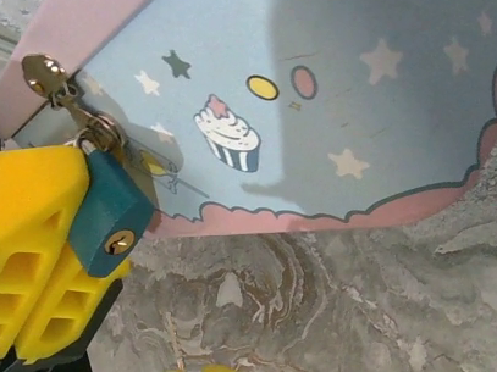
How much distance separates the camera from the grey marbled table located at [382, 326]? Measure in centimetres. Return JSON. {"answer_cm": 16.0}
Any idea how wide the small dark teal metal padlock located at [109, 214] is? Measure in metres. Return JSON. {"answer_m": 0.019}
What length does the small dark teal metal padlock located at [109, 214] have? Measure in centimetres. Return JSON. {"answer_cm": 2.9}
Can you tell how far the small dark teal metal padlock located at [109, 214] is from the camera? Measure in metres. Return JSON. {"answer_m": 0.119}
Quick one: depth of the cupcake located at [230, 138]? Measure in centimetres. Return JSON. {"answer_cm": 10.0}
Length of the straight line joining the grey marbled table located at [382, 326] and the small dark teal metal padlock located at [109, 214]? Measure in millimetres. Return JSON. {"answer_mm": 102}
